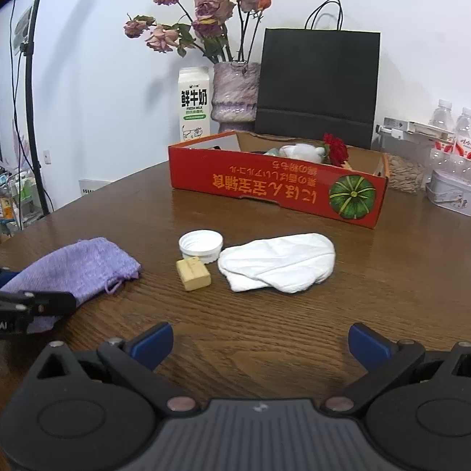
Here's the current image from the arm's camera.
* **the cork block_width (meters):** 0.022
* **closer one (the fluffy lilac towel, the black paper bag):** fluffy lilac towel
